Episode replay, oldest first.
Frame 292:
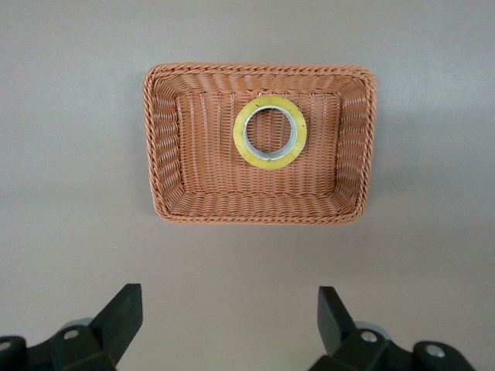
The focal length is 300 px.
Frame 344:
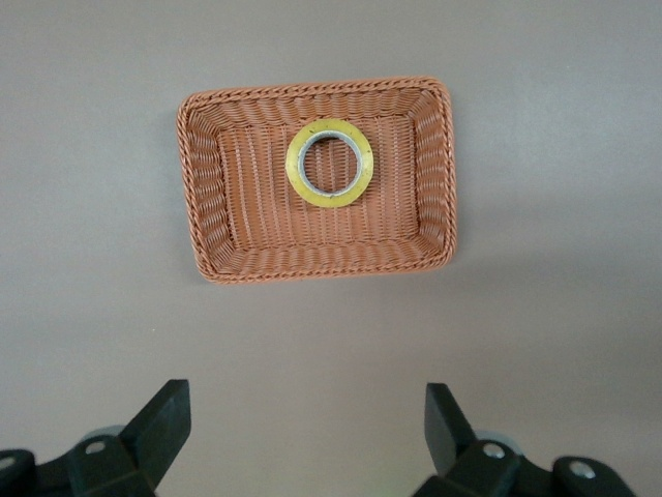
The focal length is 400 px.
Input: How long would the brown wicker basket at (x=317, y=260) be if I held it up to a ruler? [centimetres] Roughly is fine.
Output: 35 cm
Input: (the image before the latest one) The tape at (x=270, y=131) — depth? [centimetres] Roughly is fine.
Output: 52 cm
